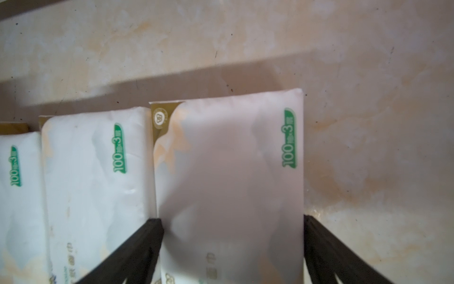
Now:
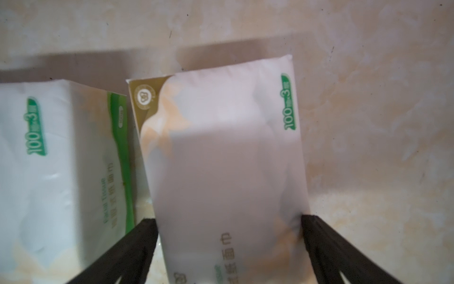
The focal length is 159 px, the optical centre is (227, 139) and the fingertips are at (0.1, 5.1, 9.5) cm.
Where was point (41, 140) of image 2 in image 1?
[123, 160]
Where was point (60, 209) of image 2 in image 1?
[135, 220]
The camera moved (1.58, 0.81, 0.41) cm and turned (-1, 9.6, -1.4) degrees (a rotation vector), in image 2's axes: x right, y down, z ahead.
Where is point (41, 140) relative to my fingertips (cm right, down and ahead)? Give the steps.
In image 1: (123, 160)
Lens distortion: small
Without the rotation = (123, 160) rotated by (1, -9.6, 1.4) degrees = (80, 157)
Shift in x = 80 - 41 = 39 px
Pixels from centre = 80 - 227 = -147 px
Depth = (focal length * move right - pixels from centre * move ahead) / shift = (159 * 1.58 - (-147) * 0.41) / 39 = (251.22 - (-60.27)) / 39 = 311.49 / 39 = 8.0 cm
Right of the camera = (x - centre x) * depth / focal length = (41 - 227) * 8.0 / 159 = -9.4 cm
Down from the camera = (y - centre y) * depth / focal length = (140 - 139) * 8.0 / 159 = 0.1 cm
From the fingertips = (right, down, depth) - fingertips = (-9.4, 0.1, 8.0) - (0.1, 5.1, 9.5) = (-9.5, -5.0, -1.5) cm
Would closing now pinch that exact spot? no
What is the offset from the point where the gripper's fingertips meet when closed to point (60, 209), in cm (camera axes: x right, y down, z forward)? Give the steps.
In image 1: (135, 220)
Lens distortion: small
Without the rotation = (135, 220) rotated by (1, -9.6, 1.4) degrees = (94, 223)
Shift in x = 94 - 60 = 34 px
Pixels from centre = 94 - 227 = -133 px
Depth = (focal length * move right - pixels from centre * move ahead) / shift = (159 * 1.58 - (-133) * 0.41) / 34 = (251.22 - (-54.53)) / 34 = 305.75 / 34 = 9.0 cm
Right of the camera ≈ -9.5 cm
Down from the camera ≈ 3.7 cm
From the fingertips = (right, down, depth) - fingertips = (-9.5, 3.7, 9.0) - (0.1, 5.1, 9.5) = (-9.6, -1.4, -0.5) cm
Would closing now pinch that exact spot? no
